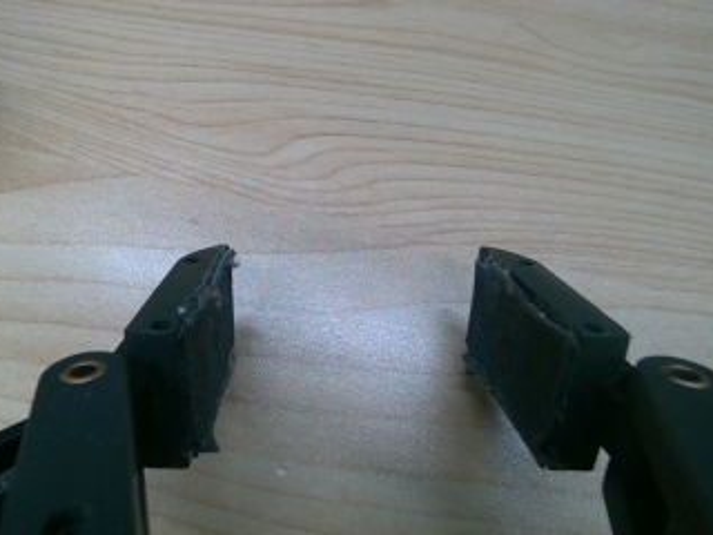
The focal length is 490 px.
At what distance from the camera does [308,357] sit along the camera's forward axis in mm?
106

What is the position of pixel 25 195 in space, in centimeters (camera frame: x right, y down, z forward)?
(-8.7, -1.9, 12.0)

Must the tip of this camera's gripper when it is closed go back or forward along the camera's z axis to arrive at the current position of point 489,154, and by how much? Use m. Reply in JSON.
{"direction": "forward", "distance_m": 0.027}

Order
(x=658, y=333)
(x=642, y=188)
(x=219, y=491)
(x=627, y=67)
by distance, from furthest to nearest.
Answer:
(x=627, y=67), (x=642, y=188), (x=658, y=333), (x=219, y=491)

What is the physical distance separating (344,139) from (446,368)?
70 millimetres

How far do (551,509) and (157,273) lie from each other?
0.320ft

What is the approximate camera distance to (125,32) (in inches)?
6.09

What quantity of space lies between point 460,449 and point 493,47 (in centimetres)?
12.8

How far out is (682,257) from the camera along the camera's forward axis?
0.420 ft

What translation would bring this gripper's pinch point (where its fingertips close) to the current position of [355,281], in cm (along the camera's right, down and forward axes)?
(0.1, -0.3, 0.3)

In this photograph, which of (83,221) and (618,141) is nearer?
(83,221)

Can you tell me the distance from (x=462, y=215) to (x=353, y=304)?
0.039m

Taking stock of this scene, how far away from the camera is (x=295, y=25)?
0.162m

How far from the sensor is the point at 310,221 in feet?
0.405

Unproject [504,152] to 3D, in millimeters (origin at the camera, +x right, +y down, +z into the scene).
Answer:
(41, -32, 140)

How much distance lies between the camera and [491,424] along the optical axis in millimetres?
103

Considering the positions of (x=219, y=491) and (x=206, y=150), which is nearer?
(x=219, y=491)

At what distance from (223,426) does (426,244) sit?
6.4 cm

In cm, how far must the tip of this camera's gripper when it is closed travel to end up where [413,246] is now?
2.2

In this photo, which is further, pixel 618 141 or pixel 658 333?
pixel 618 141

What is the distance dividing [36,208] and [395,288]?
0.094 m

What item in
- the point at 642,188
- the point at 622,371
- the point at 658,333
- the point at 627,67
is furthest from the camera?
the point at 627,67

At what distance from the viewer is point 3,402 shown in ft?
0.311

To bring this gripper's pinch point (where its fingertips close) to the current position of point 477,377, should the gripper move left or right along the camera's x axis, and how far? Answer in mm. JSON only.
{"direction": "right", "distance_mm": 28}

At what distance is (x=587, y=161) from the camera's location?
14.1cm

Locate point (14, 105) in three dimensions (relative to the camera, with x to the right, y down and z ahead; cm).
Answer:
(-10.2, -4.8, 13.5)

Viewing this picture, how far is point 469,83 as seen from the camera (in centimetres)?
15.4
